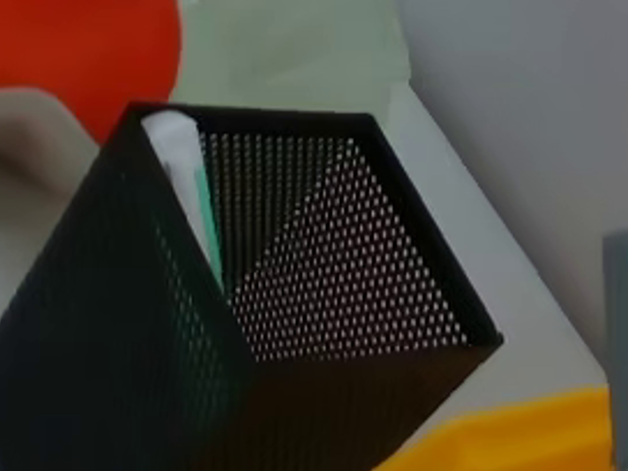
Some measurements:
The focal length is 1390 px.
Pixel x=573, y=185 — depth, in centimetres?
51.2
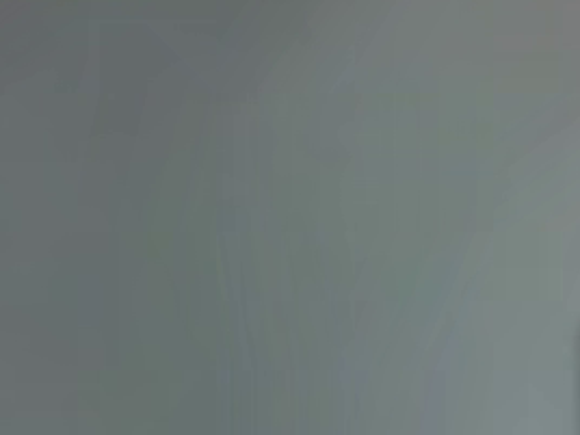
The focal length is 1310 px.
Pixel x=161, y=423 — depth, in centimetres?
21.4
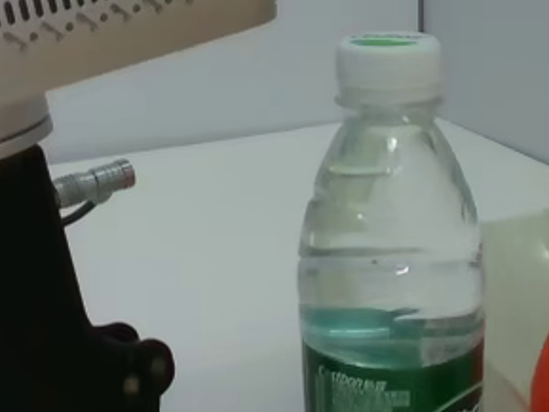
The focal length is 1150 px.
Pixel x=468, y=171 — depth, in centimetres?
80.1
